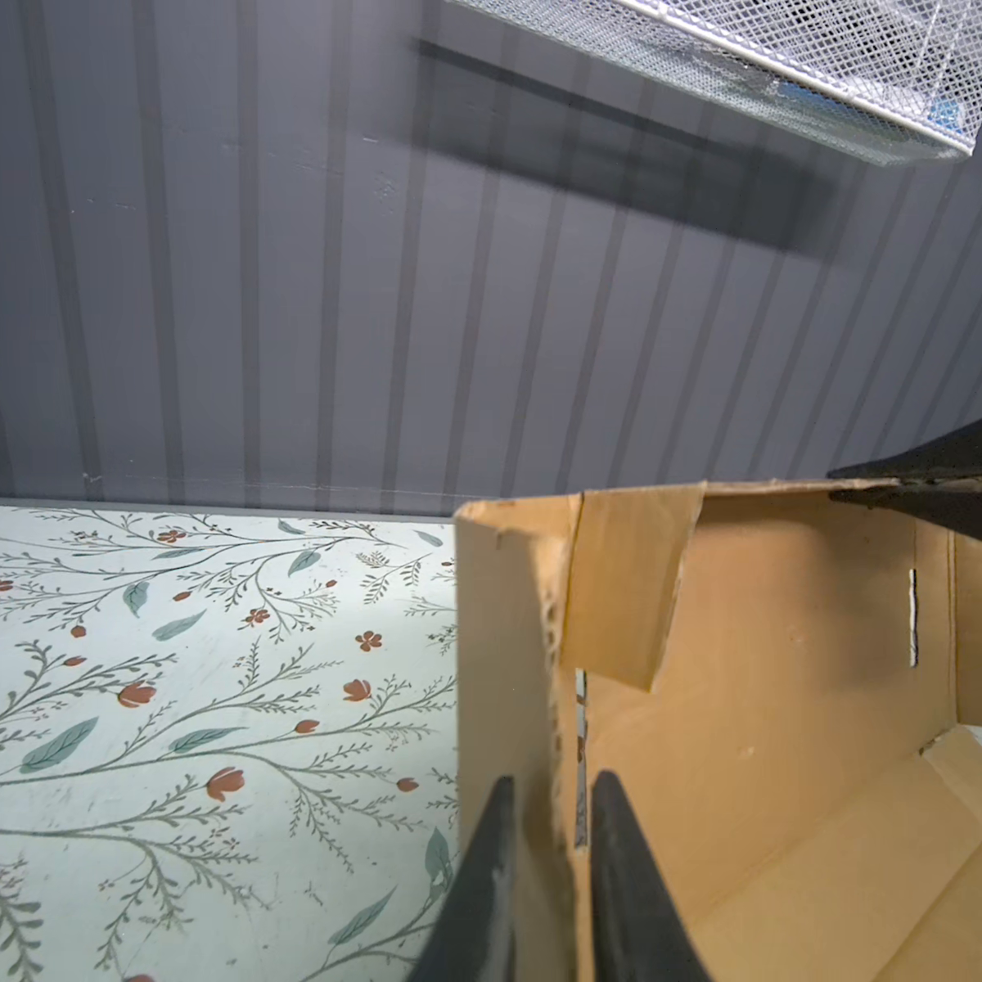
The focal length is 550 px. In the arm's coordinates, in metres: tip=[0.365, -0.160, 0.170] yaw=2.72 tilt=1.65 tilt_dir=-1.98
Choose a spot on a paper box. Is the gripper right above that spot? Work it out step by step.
Paper box: pixel (786, 680)
Going straight down, the gripper lands at: (548, 810)
Gap right in the picture ≈ 0.112 m
Gap up in the picture ≈ 0.117 m
Picture right, in the arm's axes = (cos(yaw), sin(yaw)) = (cos(2.72), sin(2.72)) = (-0.912, 0.409)
Picture up, in the arm's axes = (-sin(yaw), cos(yaw)) = (-0.409, -0.912)
Move = gap right × picture right + gap up × picture up = 0.112 × (-0.912, 0.409) + 0.117 × (-0.409, -0.912) = (-0.150, -0.061) m
New position = tip + move = (0.365, -0.160) + (-0.150, -0.061) = (0.215, -0.221) m
Length of the move = √((-0.150)² + (-0.061)²) = 0.162 m
Lined up (within 0.02 m)? 0.162 ≥ 0.02, so no
